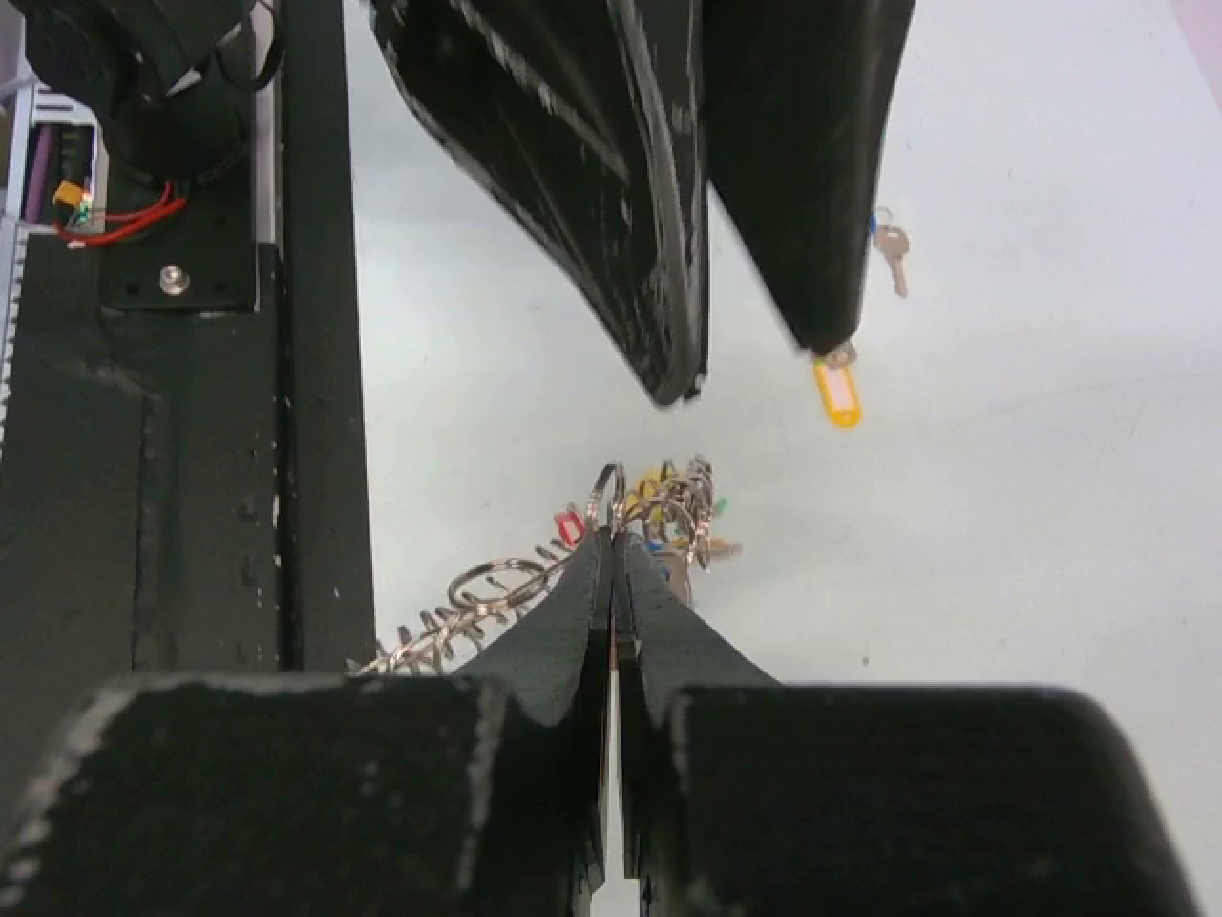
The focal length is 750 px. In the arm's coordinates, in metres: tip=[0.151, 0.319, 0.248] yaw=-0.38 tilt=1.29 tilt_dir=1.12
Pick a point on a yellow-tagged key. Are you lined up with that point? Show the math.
Yellow-tagged key: at (837, 390)
Going straight down, the gripper lands at: (516, 681)
Offset right in the picture ≈ 0.182 m
Offset up in the picture ≈ 0.170 m
Picture right, in the arm's axes = (cos(yaw), sin(yaw)) = (cos(-0.38), sin(-0.38)) = (0.929, -0.371)
Picture up, in the arm's axes = (-sin(yaw), cos(yaw)) = (0.371, 0.929)
Move = offset right × picture right + offset up × picture up = 0.182 × (0.929, -0.371) + 0.170 × (0.371, 0.929) = (0.232, 0.090) m
Goal = tip + move = (0.151, 0.319) + (0.232, 0.090) = (0.383, 0.409) m
Distance to move = √(0.232² + 0.090²) = 0.249 m
Lined up (within 0.02 m)? 0.249 ≥ 0.02, so no
